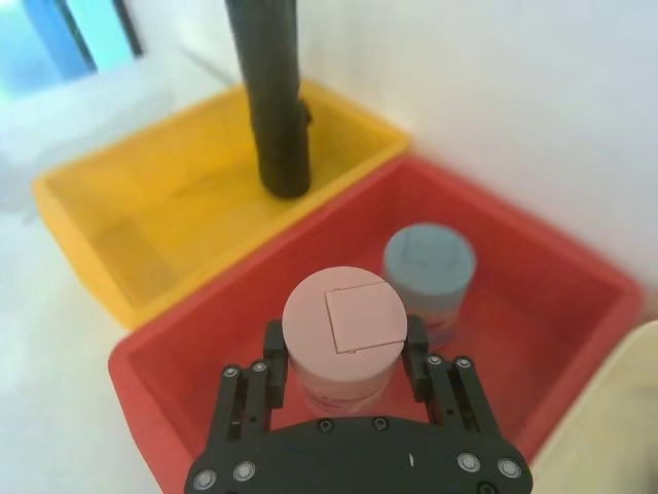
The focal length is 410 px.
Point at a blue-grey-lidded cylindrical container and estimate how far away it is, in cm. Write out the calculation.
Pixel: (431, 262)
Edge pixels: (406, 228), (459, 308)
Size in the image = sqrt((459 - 406)**2 + (308 - 228)**2) = 96 px
Real size ~ 5.3 cm
Distance = focal length * real size / size in the image = 410 * 5.3 / 96 = 22.6 cm
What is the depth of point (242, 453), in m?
0.106
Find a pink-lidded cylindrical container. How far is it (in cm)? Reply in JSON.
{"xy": [339, 310], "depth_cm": 16.1}
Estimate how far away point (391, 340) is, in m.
0.156
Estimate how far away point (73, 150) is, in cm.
43.1
